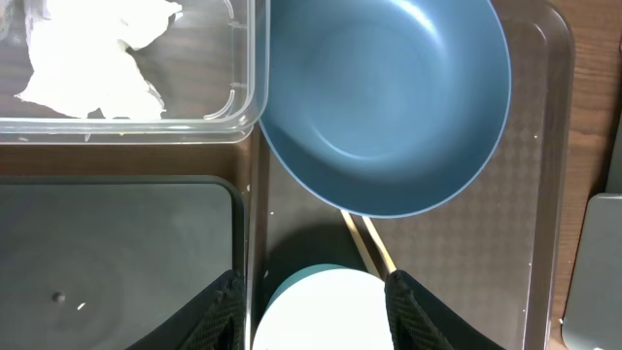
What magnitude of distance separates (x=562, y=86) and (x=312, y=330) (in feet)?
1.118

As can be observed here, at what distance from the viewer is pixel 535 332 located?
0.316 m

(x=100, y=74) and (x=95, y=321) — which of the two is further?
(x=95, y=321)

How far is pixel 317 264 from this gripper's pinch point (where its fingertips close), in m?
0.177

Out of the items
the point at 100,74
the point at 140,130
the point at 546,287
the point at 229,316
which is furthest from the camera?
the point at 546,287

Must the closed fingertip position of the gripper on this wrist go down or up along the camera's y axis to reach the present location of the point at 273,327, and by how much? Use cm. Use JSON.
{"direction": "down", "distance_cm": 7.9}

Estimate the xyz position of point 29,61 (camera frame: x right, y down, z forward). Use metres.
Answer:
(-0.196, -0.078, 0.216)

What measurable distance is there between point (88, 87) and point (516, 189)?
37.0 centimetres

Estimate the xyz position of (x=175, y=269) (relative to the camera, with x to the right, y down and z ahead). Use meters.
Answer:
(-0.108, 0.074, 0.245)

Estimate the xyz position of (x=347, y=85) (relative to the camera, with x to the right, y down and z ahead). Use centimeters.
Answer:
(2.9, -7.6, 26.6)

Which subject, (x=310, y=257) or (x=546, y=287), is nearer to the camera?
(x=310, y=257)

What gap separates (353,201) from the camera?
0.235 meters

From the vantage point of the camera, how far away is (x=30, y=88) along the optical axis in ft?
0.656

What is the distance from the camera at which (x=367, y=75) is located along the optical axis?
269 mm

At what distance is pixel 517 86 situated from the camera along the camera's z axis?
0.304 metres

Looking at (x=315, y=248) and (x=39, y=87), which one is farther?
(x=315, y=248)

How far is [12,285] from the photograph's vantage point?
22.1 cm

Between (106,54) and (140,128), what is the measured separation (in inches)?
2.02

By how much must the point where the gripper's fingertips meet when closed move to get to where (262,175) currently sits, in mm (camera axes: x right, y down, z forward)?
(-40, -34, 160)

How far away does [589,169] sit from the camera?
33.3 cm

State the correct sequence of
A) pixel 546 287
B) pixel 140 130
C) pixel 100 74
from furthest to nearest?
pixel 546 287 > pixel 140 130 > pixel 100 74

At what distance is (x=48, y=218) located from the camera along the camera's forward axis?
22.3 centimetres

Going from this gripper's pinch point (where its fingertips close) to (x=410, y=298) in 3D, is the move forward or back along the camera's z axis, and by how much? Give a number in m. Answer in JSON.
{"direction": "back", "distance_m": 0.021}

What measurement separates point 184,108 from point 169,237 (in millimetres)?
100

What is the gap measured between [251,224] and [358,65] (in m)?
0.159

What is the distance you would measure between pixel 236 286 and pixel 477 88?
25.4cm

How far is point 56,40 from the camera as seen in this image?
19.5 cm
